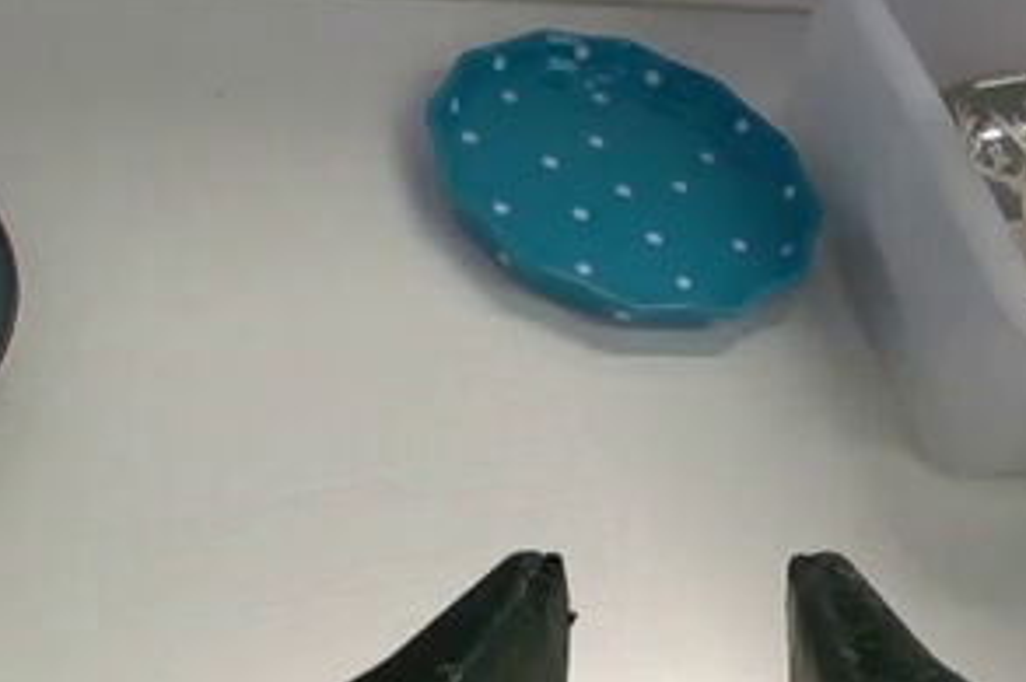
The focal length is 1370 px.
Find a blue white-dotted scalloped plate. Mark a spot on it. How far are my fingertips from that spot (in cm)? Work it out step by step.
Where the fingertips would meet: pixel (669, 575), depth ~ 14.9 cm
Blue white-dotted scalloped plate: pixel (611, 169), depth ~ 67.8 cm
Ahead = object depth - fingertip depth = 67.8 - 14.9 = 52.9 cm
Right of the fingertips ~ -5.0 cm
Down from the fingertips ~ -14.3 cm
Total distance = sqrt(ahead**2 + right**2 + down**2) = sqrt(52.9**2 + (-5.0)**2 + (-14.3)**2) = 55.0 cm
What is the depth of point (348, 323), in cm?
56.0
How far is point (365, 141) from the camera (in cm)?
63.5
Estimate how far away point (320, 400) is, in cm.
52.9
